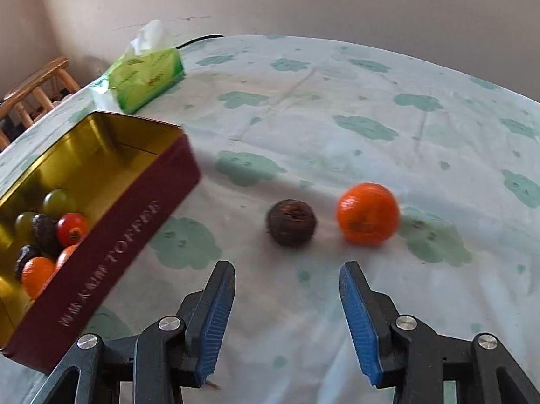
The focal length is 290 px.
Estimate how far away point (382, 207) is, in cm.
17.4
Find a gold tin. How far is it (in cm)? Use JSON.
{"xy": [120, 178], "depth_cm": 26.5}
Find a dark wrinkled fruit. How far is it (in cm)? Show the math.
Position in the image: (291, 221)
Opposite edges: (265, 220), (317, 227)
Apparent size = sqrt((317 - 265)^2 + (227 - 220)^2) = 52 px
Physical size ≈ 3.6 cm
Distance from the camera = focal length * physical size / apparent size = 290 * 3.6 / 52 = 20.1 cm
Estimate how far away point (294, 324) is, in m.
0.161
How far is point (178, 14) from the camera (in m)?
1.009
